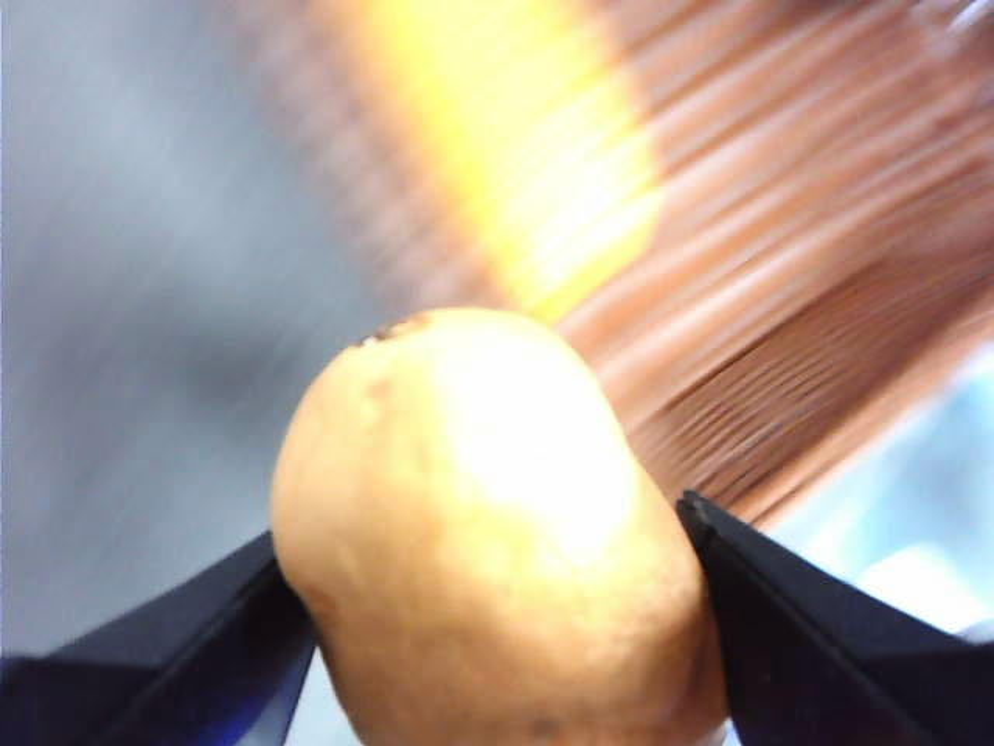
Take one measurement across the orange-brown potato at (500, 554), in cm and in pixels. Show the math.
Actual size ≈ 4.9 cm
Endpoints: (320, 635), (654, 486)
Size in the image = sqrt((654 - 320)^2 + (635 - 486)^2) = 366 px
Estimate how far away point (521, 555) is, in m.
0.081
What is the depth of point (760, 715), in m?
0.101
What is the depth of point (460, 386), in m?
0.086
